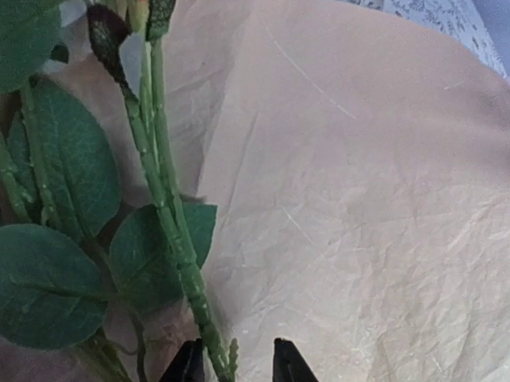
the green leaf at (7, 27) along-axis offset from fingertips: 1 centimeter
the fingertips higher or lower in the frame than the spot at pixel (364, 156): lower
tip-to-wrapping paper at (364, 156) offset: right by 6 centimeters, up by 4 centimeters and forward by 7 centimeters
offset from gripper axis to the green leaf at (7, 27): left by 6 centimeters and up by 10 centimeters
